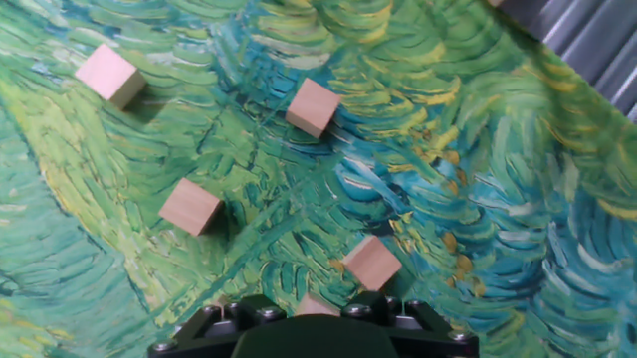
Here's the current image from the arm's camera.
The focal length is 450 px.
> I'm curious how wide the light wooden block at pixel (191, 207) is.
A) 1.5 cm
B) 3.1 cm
B)
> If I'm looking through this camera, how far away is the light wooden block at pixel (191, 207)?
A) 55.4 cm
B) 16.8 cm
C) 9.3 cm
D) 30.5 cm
D)
